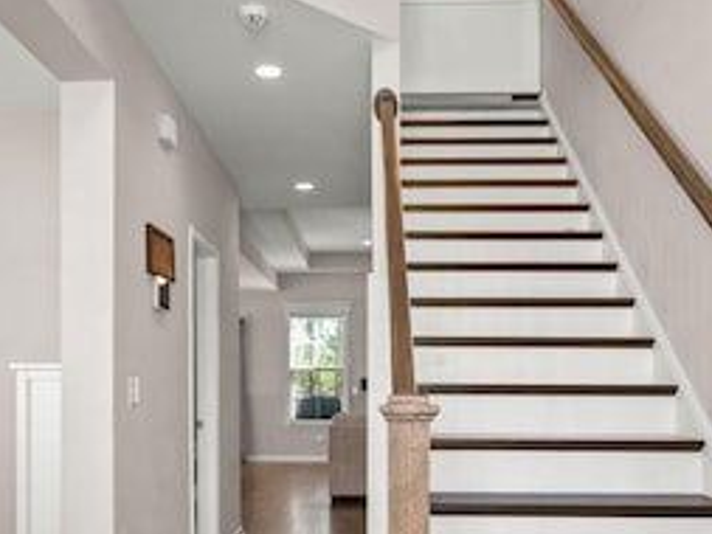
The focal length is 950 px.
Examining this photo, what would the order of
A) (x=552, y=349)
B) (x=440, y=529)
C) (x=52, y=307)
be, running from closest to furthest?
1. (x=440, y=529)
2. (x=552, y=349)
3. (x=52, y=307)

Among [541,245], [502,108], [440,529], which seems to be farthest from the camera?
[502,108]

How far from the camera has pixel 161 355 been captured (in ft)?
15.3

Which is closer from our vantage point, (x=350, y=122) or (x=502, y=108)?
(x=350, y=122)

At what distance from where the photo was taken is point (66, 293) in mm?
3796

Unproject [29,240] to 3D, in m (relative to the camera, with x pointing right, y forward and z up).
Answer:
(-1.78, 5.27, 0.13)

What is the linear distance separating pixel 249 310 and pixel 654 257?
9.74m

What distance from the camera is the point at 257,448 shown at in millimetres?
12789

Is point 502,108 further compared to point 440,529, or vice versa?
point 502,108

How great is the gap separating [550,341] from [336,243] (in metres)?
7.66

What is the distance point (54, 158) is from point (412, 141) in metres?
2.00

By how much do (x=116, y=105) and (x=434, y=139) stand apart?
88.1 inches

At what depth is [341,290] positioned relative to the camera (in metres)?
13.0

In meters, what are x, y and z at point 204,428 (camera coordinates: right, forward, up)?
(-0.99, 6.13, -1.06)

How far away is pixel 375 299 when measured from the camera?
278 centimetres

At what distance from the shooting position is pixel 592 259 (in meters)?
4.36

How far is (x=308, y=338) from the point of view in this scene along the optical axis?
1298 centimetres

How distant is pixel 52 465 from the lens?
408 cm

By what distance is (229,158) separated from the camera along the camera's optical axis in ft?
21.0

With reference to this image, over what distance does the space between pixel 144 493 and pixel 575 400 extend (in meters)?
2.02

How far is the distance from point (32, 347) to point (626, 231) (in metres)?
3.18

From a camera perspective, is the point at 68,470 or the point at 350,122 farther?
the point at 350,122

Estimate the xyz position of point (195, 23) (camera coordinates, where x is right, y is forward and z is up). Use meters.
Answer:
(-0.67, 4.17, 1.00)
